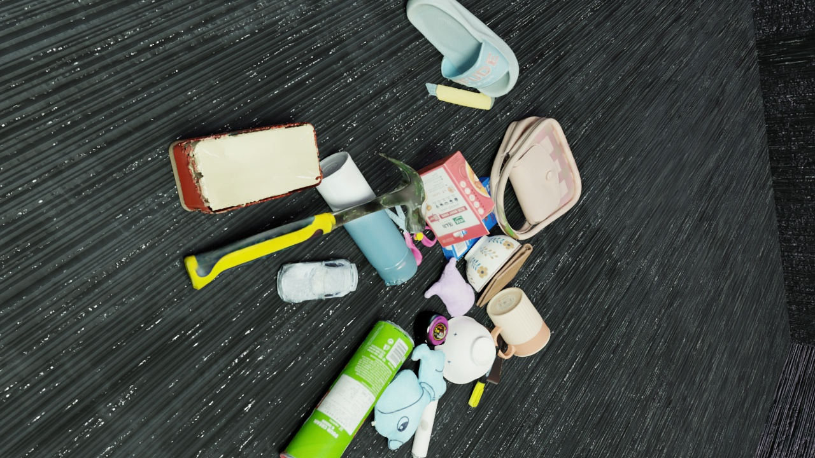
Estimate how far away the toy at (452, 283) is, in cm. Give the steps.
Opposite edges: (454, 258), (425, 297)
Actual size ≈ 8.5 cm
Apparent size = √((454 - 425)² + (297 - 258)²) = 49 px
Focal length ≈ 580 px
Distance = focal length × actual size / apparent size = 580 × 8.5 / 49 = 100.6 cm
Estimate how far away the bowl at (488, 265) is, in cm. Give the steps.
Opposite edges: (510, 237), (469, 283)
Actual size ≈ 11.0 cm
Apparent size = √((510 - 469)² + (283 - 237)²) = 62 px
Distance = focal length × actual size / apparent size = 580 × 11.0 / 62 = 102.9 cm
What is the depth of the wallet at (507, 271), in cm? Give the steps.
Opposite edges: (531, 246), (477, 306)
Actual size ≈ 14.9 cm
Apparent size = √((531 - 477)² + (306 - 246)²) = 81 px
Distance = focal length × actual size / apparent size = 580 × 14.9 / 81 = 106.7 cm
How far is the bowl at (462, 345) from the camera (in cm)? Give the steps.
Opposite edges: (463, 315), (463, 384)
Actual size ≈ 11.8 cm
Apparent size = 384 - 315 = 69 px
Distance = focal length × actual size / apparent size = 580 × 11.8 / 69 = 99.2 cm
